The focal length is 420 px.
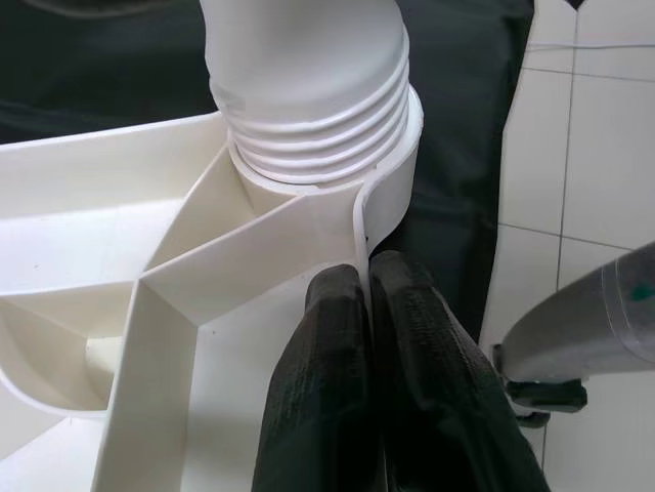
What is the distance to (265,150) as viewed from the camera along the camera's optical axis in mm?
111

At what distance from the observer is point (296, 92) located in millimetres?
93

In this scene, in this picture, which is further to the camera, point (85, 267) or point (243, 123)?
point (85, 267)

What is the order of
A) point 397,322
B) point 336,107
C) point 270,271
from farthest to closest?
point 270,271 → point 336,107 → point 397,322

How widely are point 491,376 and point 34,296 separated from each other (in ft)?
0.489

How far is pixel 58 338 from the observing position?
0.147 metres

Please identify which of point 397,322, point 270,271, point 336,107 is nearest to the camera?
point 397,322

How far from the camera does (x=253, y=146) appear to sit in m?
0.113

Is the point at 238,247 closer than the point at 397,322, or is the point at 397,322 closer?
the point at 397,322

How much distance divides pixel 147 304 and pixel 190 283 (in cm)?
1.4

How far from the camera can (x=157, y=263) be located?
0.152 metres

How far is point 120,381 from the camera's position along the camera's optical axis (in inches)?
4.40

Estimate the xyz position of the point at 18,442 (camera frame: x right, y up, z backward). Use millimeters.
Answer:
(-110, -70, -147)

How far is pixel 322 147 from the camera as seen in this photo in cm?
10.3

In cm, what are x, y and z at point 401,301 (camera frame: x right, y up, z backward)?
(1.2, -0.9, -7.0)

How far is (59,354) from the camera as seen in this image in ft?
0.472

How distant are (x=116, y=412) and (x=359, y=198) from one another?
0.092 meters

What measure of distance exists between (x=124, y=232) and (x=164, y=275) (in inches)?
2.76

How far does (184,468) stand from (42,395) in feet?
0.173

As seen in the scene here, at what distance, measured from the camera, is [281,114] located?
3.87 inches

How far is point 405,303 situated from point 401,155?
5.7cm

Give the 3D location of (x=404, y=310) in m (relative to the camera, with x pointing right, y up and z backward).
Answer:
(0.012, -0.011, -0.068)
